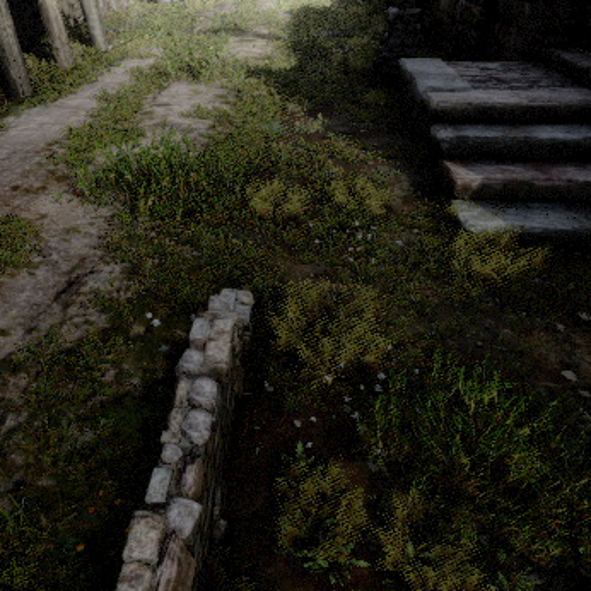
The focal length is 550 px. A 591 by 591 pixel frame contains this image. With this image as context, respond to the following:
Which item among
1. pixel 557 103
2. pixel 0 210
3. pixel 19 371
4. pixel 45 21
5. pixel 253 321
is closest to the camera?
pixel 19 371

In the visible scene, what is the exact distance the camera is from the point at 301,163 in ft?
25.4

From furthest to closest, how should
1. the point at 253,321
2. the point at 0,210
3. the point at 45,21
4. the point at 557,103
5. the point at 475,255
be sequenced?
the point at 45,21 → the point at 557,103 → the point at 0,210 → the point at 475,255 → the point at 253,321

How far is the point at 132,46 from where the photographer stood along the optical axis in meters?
13.1

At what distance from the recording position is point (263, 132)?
8571mm

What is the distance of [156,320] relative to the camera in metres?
4.54

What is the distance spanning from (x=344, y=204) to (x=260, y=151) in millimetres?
1606

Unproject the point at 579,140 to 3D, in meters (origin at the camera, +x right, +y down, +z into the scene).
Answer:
(3.36, -1.81, 7.18)

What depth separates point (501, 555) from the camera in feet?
10.3

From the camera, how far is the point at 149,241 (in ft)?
18.5

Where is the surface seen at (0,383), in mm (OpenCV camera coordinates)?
(-2209, 663, 3831)

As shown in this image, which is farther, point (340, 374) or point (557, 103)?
point (557, 103)

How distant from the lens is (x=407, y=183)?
7.39m

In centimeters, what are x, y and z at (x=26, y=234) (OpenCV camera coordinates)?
(-290, -63, 566)

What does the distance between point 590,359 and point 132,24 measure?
17.5 meters

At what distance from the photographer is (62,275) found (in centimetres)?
503

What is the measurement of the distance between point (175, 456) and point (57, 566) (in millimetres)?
1135

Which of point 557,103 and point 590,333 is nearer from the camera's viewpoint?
point 590,333

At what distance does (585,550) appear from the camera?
322 cm

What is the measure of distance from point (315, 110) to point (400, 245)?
15.4ft

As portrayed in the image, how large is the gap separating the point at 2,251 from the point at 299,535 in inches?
162

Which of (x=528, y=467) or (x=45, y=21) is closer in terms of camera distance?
(x=528, y=467)

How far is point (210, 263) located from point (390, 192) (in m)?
2.92
